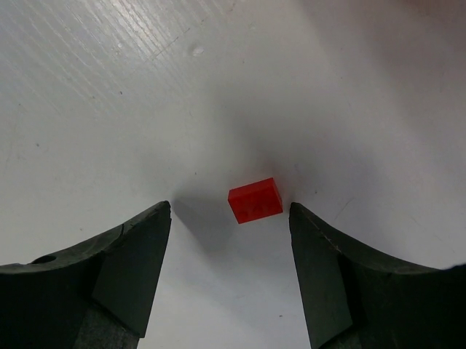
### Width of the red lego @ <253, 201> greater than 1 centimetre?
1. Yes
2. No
1.

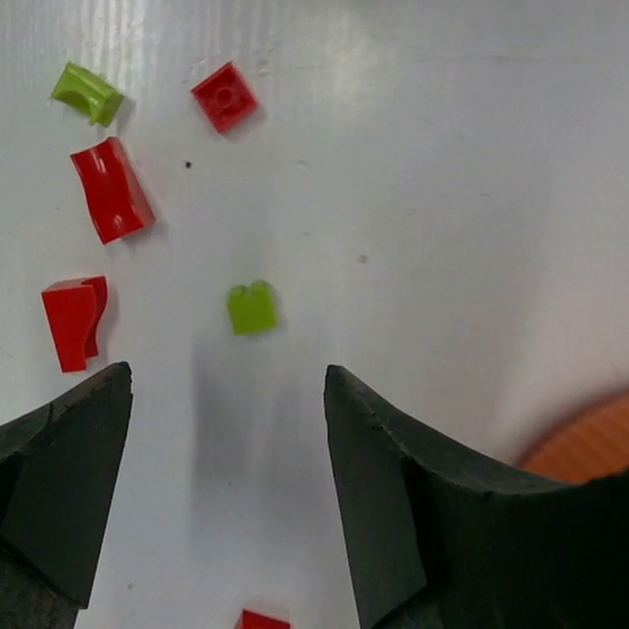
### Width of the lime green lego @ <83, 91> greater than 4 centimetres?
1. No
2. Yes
1.

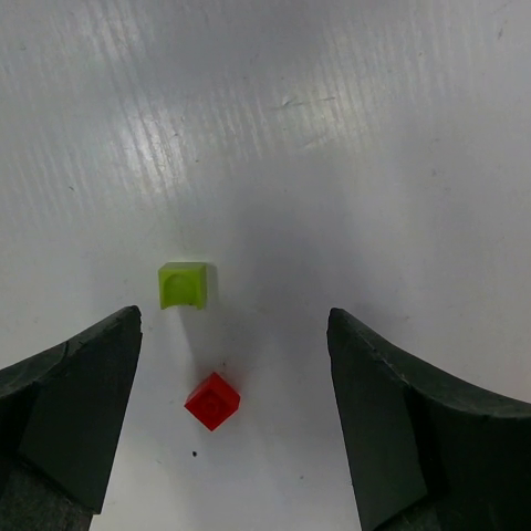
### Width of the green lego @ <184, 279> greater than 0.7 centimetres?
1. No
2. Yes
2.

